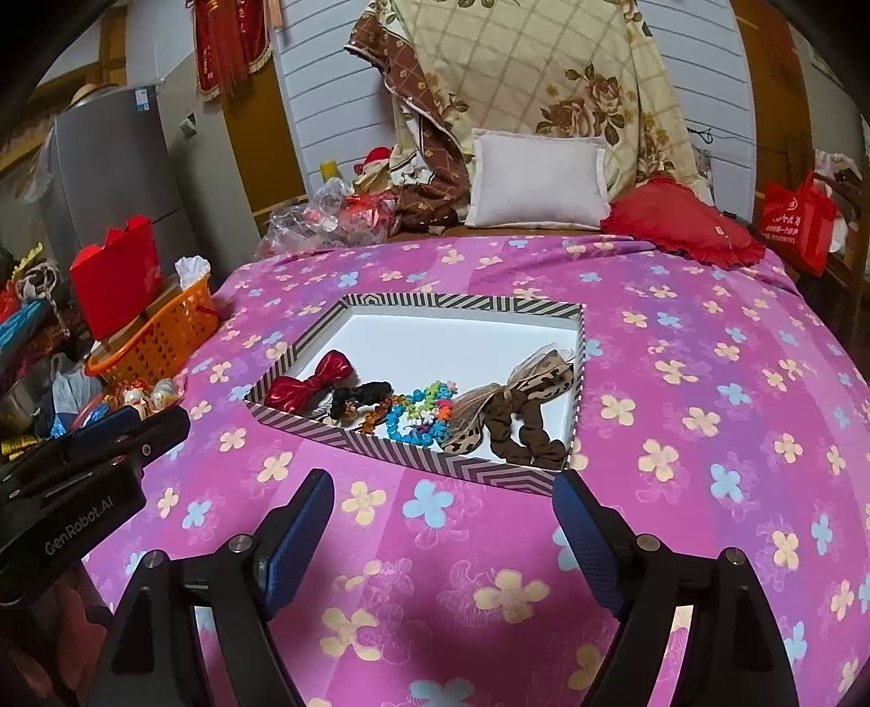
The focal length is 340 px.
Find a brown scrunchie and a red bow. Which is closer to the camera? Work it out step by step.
Brown scrunchie: pixel (548, 452), depth: about 23.0 cm
Red bow: pixel (288, 394), depth: about 33.9 cm
Compare the depths: 23.0 < 33.9
Answer: brown scrunchie
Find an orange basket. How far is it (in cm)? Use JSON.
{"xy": [155, 354], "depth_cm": 44.1}
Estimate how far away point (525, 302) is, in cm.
37.6
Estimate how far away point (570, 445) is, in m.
0.218
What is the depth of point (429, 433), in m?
0.284
